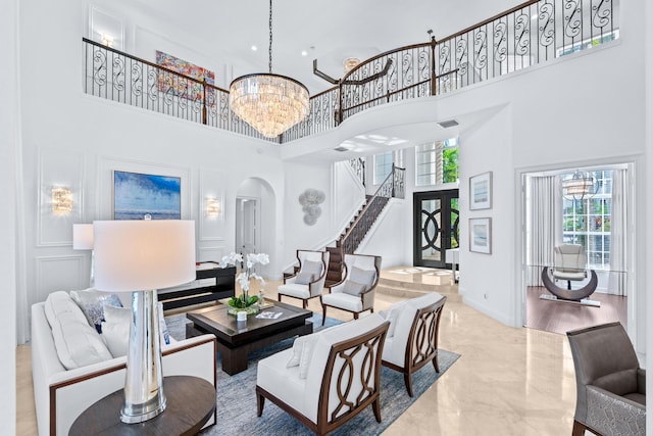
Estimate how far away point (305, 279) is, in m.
5.54
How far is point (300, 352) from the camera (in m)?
2.31
